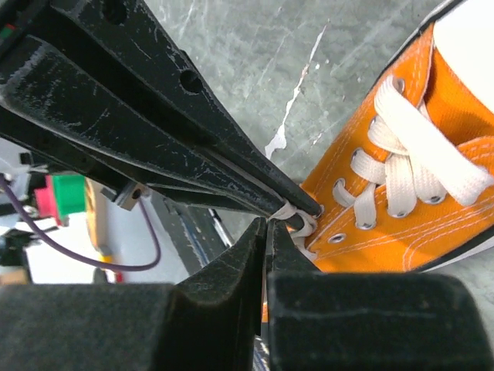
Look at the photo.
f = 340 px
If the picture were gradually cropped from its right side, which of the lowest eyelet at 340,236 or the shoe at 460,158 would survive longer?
the lowest eyelet
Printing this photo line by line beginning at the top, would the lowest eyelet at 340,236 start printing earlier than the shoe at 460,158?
no
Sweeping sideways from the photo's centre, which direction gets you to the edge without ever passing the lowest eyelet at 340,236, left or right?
left
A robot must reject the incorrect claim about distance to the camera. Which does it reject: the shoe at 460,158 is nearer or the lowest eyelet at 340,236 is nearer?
the lowest eyelet is nearer
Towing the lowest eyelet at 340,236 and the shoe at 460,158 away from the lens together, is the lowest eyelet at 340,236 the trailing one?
no
